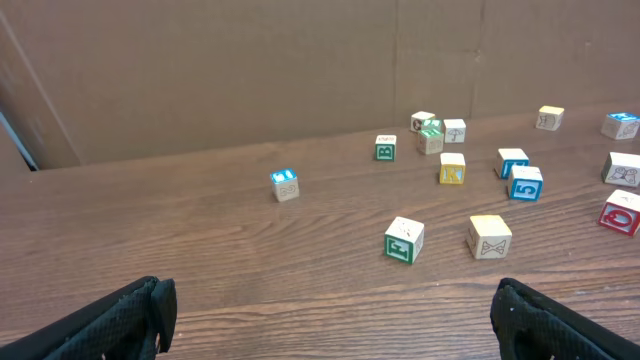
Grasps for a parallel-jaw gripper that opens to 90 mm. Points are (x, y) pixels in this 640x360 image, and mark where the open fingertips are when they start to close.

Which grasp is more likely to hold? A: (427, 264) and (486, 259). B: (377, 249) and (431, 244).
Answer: B

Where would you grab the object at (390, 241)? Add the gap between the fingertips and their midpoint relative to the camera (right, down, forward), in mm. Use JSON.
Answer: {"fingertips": [[381, 239], [430, 255]], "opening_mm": 53, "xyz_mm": [85, 67, 332]}

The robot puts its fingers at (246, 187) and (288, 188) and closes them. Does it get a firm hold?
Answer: No

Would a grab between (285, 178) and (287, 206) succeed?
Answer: Yes

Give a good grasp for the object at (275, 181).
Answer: [[264, 192], [307, 194]]

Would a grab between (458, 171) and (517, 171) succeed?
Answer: No

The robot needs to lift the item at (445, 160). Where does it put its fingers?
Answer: [[430, 173], [469, 174]]

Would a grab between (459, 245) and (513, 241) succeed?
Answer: Yes

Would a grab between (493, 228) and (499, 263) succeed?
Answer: Yes

